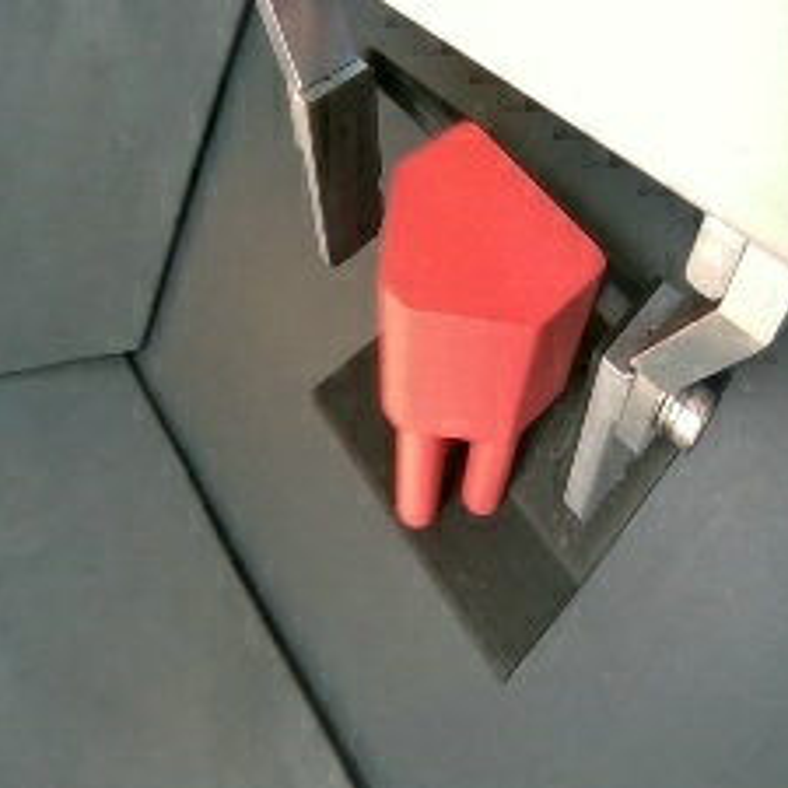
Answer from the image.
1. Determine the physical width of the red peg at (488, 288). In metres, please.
0.052m
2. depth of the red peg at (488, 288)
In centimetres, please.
12.9cm
